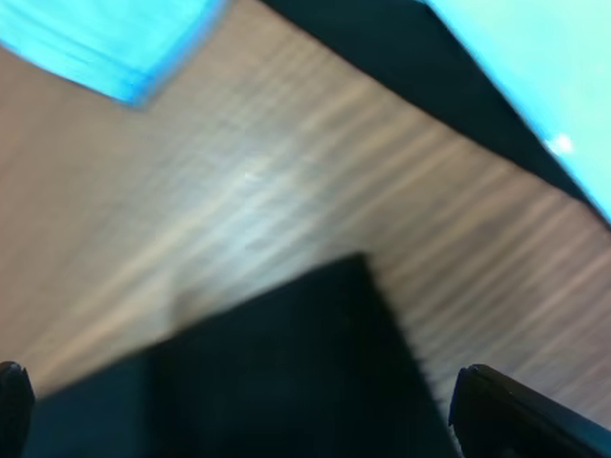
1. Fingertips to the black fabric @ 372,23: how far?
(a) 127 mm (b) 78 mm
(a) 127 mm
